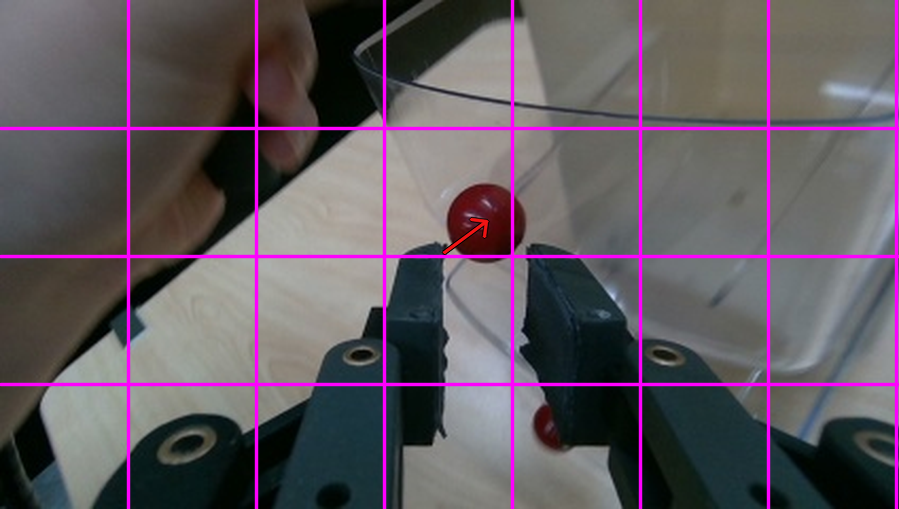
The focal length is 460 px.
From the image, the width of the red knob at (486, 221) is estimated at 0.016 metres.
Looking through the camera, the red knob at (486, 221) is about 0.094 metres away.
